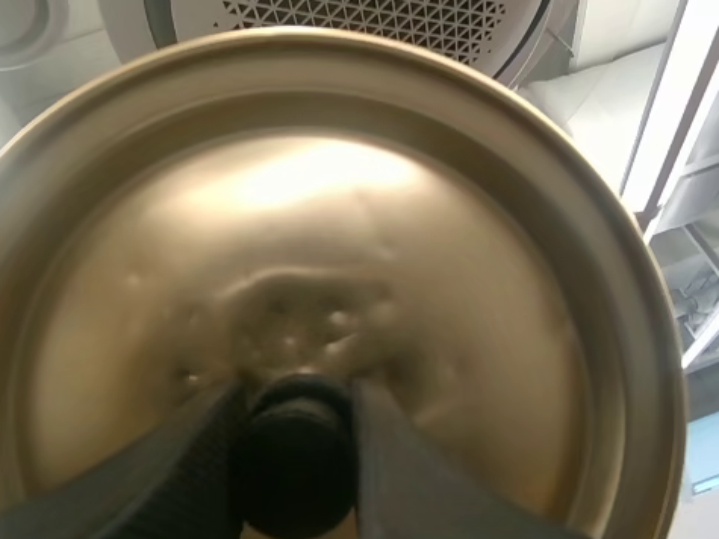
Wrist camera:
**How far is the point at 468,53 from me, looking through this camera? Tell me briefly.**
Around 1.29 meters.

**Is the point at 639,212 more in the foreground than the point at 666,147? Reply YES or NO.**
NO

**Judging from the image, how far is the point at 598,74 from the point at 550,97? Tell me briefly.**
Best guess: 0.23 meters.

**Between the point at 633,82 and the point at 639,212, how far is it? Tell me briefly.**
Roughly 0.49 meters in a straight line.

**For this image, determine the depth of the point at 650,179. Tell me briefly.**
The depth is 2.04 meters.

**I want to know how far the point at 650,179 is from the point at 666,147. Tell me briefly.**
approx 0.19 meters

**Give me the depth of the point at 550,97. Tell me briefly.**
Close to 2.17 meters.

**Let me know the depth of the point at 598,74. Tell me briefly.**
Its depth is about 2.21 meters.

